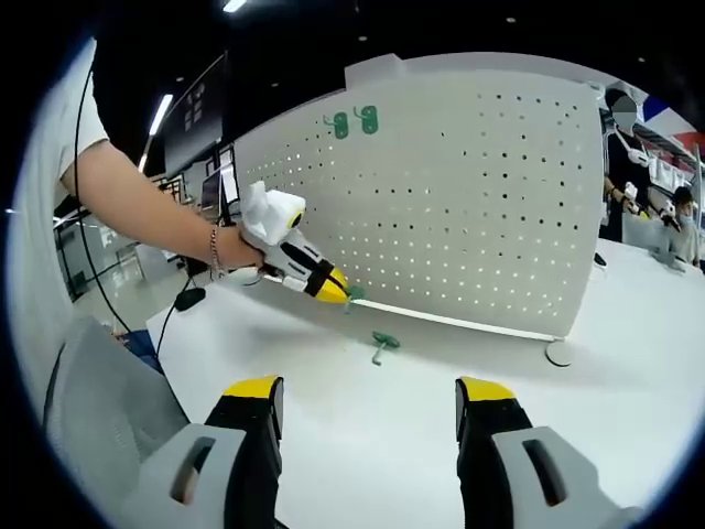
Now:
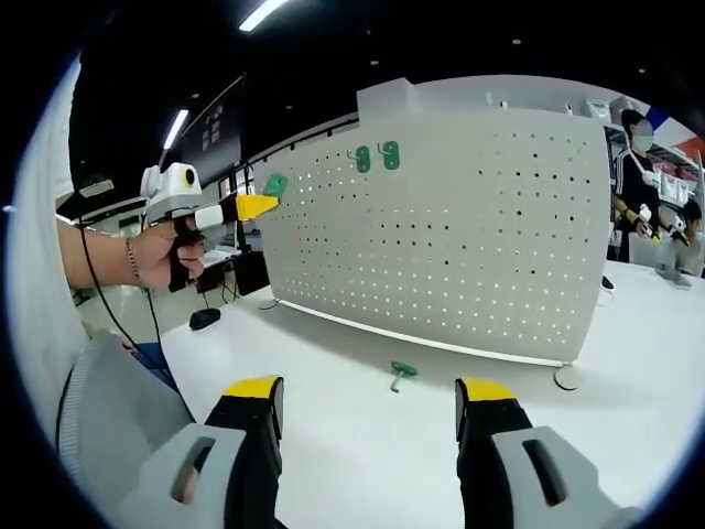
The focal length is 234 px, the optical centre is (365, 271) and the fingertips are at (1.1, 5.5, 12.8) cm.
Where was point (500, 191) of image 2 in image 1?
[484, 153]
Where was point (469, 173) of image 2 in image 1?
[452, 135]
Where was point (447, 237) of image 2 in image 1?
[429, 202]
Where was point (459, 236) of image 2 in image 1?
[442, 200]
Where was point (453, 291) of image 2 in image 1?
[436, 259]
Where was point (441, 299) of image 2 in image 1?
[424, 267]
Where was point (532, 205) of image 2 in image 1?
[519, 168]
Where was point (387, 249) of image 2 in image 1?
[366, 216]
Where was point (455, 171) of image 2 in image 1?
[436, 133]
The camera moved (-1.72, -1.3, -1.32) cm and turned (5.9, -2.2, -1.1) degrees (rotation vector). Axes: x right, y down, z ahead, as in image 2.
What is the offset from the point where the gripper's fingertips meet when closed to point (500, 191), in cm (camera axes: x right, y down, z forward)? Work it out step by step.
In image 1: (484, 153)
Lens distortion: too large to triangulate
Depth ≈ 25.3 cm
Right of the camera ≈ 17.5 cm
Down from the camera ≈ -10.4 cm
Offset = (right, down, depth) - fingertips = (17.5, -10.4, 25.3) - (1.1, 5.5, 12.8) = (16.4, -15.9, 12.5) cm
Between the fingers? no
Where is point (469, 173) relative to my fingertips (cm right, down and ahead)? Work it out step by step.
In image 1: (452, 135)
Lens distortion: too large to triangulate
Depth ≈ 26.8 cm
Right of the camera ≈ 13.8 cm
Down from the camera ≈ -12.9 cm
Offset = (right, down, depth) - fingertips = (13.8, -12.9, 26.8) - (1.1, 5.5, 12.8) = (12.7, -18.4, 14.0) cm
Between the fingers? no
